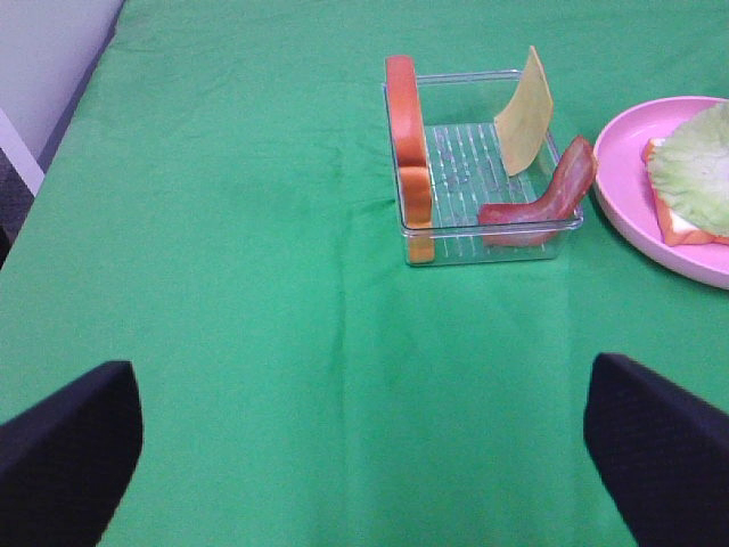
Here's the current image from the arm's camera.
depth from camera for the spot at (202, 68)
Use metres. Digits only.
0.629
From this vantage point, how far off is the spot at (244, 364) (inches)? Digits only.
15.6
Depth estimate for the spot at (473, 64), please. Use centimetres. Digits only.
61.7
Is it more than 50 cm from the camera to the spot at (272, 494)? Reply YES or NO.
NO
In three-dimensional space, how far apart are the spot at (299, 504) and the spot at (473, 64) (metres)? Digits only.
0.478
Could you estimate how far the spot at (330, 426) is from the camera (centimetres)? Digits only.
36.5
